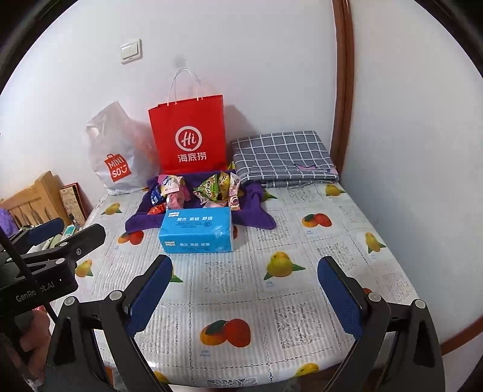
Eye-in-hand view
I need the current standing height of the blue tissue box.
0.060 m.

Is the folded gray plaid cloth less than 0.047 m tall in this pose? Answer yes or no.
No.

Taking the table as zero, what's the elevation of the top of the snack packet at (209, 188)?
0.079 m.

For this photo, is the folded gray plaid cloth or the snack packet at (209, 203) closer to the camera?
The snack packet.

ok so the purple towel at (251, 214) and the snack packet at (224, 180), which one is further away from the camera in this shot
The snack packet.

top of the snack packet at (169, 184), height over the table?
0.078 m.

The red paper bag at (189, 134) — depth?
0.520 m.

